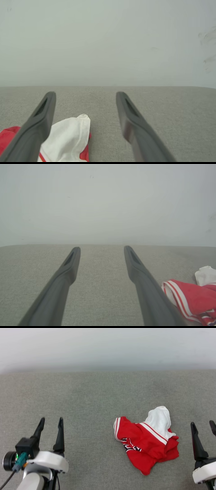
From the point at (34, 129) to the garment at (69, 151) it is 16.2 centimeters.
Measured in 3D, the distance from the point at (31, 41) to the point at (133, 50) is 42.3 centimeters.
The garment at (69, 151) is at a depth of 21.5 centimeters.
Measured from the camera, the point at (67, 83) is 68.6 centimeters away.
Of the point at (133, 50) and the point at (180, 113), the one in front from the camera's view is the point at (180, 113).
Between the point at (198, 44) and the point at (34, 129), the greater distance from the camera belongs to the point at (198, 44).
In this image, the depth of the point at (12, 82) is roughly 69.0 centimeters.
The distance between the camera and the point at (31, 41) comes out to 59.9 centimeters.
